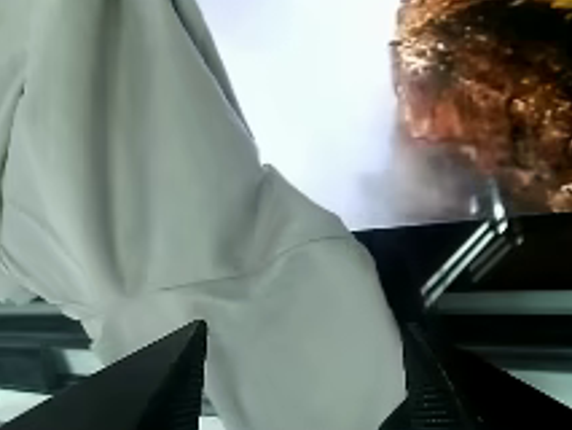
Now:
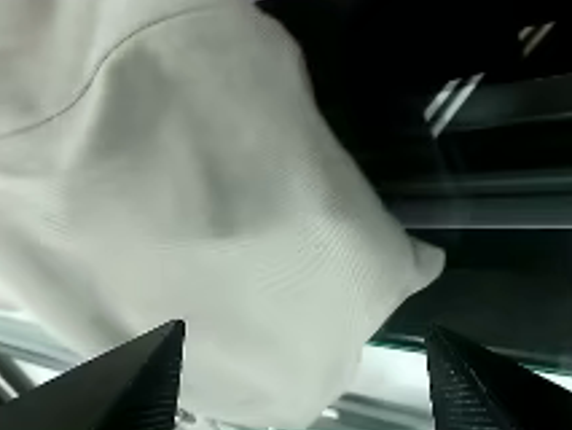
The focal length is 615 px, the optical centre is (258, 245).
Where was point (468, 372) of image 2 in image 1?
on the gripper
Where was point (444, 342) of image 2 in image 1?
on the gripper
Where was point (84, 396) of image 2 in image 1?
on the gripper
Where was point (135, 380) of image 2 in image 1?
on the gripper
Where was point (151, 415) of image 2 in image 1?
on the gripper
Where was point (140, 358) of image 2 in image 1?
on the gripper
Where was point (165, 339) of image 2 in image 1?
on the gripper
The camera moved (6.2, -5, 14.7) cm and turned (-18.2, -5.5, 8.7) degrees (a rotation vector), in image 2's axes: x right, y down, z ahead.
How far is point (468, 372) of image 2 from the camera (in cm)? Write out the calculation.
Same point in image 1: it moves with the camera, so can't triangulate
Estimated depth ≈ 13.4 cm
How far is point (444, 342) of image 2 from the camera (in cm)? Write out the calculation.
Same point in image 1: it moves with the camera, so can't triangulate
Estimated depth ≈ 14.9 cm
